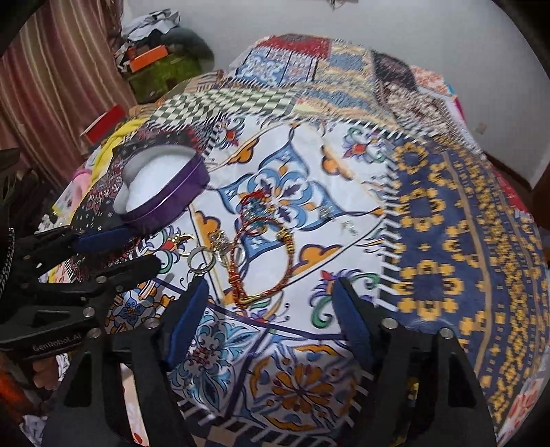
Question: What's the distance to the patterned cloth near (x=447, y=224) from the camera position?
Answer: 4.3 inches

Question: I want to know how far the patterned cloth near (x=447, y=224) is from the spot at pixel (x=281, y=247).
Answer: 5.0 inches

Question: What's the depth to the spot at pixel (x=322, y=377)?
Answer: 3.4 inches

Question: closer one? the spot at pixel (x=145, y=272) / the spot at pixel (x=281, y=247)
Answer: The spot at pixel (x=145, y=272)

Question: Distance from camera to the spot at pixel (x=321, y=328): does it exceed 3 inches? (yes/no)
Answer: Yes

